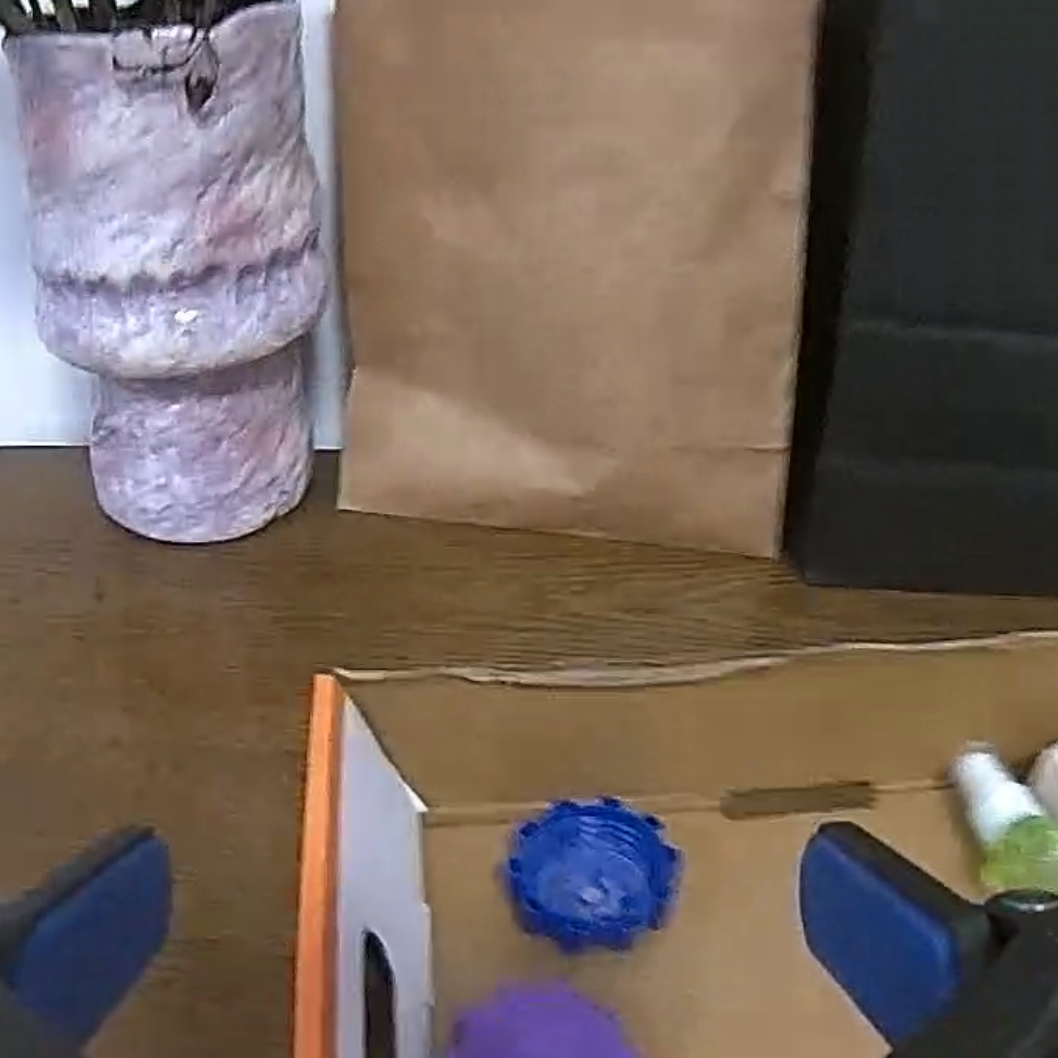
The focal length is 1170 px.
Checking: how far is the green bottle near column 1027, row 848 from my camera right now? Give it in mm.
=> 344 mm
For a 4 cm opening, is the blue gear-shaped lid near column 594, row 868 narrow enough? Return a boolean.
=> false
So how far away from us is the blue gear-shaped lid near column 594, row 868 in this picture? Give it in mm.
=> 353 mm
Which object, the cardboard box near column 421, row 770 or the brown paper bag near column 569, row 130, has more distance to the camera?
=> the brown paper bag
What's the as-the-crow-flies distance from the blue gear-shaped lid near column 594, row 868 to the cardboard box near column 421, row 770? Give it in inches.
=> 2.6 in
